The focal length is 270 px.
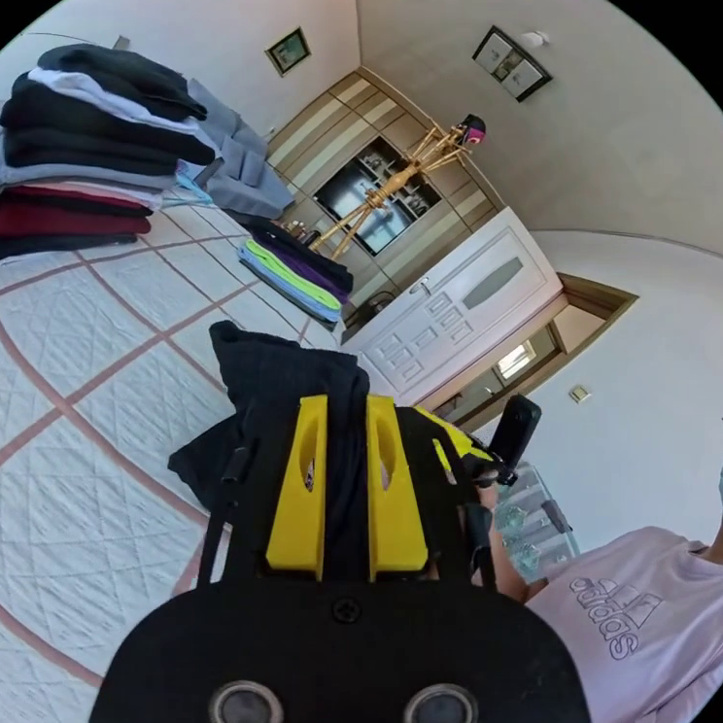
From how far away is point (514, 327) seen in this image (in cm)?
291.3

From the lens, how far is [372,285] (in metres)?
4.749

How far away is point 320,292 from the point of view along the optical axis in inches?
39.23

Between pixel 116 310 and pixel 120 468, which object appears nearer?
pixel 120 468

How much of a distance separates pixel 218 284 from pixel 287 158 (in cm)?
457.4

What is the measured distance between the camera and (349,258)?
4589 mm

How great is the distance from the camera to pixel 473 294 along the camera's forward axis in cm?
281.2

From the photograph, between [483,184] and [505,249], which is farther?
[483,184]

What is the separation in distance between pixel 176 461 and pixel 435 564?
0.325m

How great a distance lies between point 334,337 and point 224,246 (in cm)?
54.5

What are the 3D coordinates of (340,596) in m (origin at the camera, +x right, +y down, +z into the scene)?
(-0.003, 0.048, 0.043)

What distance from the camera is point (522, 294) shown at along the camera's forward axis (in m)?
2.773

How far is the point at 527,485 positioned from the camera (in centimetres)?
123.7

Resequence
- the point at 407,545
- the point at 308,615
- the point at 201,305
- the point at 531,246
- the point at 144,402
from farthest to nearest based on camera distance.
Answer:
1. the point at 531,246
2. the point at 201,305
3. the point at 144,402
4. the point at 407,545
5. the point at 308,615

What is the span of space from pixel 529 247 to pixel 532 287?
440 mm

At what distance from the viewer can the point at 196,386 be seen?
15.14 inches

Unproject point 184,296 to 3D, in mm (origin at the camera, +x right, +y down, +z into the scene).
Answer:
(-377, -152, 508)

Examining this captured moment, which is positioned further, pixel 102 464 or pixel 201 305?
pixel 201 305

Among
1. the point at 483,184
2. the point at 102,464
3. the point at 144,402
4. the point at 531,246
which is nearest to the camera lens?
the point at 102,464

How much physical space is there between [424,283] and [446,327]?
533 millimetres

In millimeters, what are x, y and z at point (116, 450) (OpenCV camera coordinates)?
(-276, 91, 215)

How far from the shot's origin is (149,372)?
32.3 centimetres

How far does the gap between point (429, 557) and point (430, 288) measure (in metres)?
2.959
